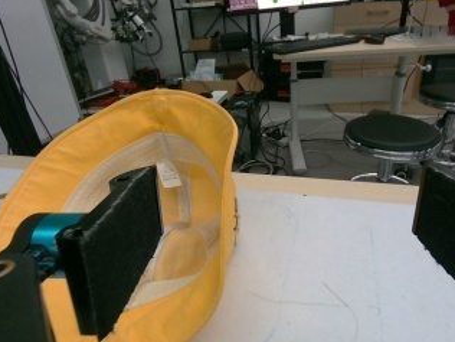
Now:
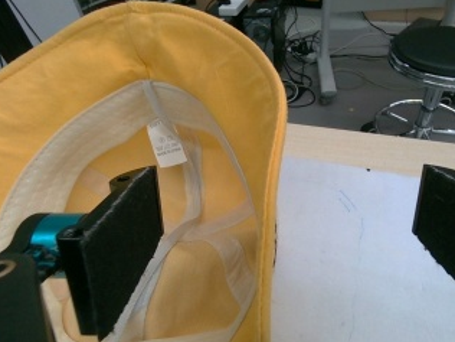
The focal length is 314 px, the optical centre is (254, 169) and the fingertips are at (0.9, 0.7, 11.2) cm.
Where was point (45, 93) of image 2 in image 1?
[98, 138]
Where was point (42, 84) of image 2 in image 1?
[97, 133]
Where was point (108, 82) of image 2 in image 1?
[137, 133]
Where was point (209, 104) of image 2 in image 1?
[198, 143]
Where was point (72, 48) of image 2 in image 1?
[117, 114]
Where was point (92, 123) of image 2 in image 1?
[123, 158]
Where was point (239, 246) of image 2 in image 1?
[215, 234]
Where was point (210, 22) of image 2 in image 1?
[201, 99]
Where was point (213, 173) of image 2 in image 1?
[198, 196]
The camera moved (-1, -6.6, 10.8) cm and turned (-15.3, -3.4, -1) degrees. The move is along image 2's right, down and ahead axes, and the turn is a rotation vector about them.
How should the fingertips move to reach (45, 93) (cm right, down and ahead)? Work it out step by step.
In image 1: (98, 138)
Lens distortion: small
Without the rotation = (98, 138) rotated by (15.3, 3.4, 1) degrees = (113, 48)
Disparity in x = 113 - 45 = 68 px
Pixels from centre = 113 - 254 = -141 px
Depth = (focal length * move right - pixels from centre * move ahead) / disparity = (314 * (-1) - (-141) * 10.8) / 68 = (-314 - (-1522.8)) / 68 = 1208.8 / 68 = 17.8 cm
Right of the camera: about -12.0 cm
Down from the camera: about -4.4 cm
Offset = (right, down, depth) - fingertips = (-12.0, -4.4, 17.8) - (0.9, 0.7, 11.2) = (-12.9, -5.1, 6.6) cm
Would the fingertips close on that exact spot? no
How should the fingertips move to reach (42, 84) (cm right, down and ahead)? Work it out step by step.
In image 1: (97, 133)
Lens distortion: small
Without the rotation = (97, 133) rotated by (15.3, 3.4, 1) degrees = (111, 43)
Disparity in x = 111 - 42 = 69 px
Pixels from centre = 111 - 254 = -143 px
Depth = (focal length * move right - pixels from centre * move ahead) / disparity = (314 * (-1) - (-143) * 10.8) / 69 = (-314 - (-1544.4)) / 69 = 1230.4 / 69 = 17.8 cm
Right of the camera: about -12.2 cm
Down from the camera: about -4.9 cm
Offset = (right, down, depth) - fingertips = (-12.2, -4.9, 17.8) - (0.9, 0.7, 11.2) = (-13.1, -5.6, 6.6) cm
Would the fingertips close on that exact spot? no
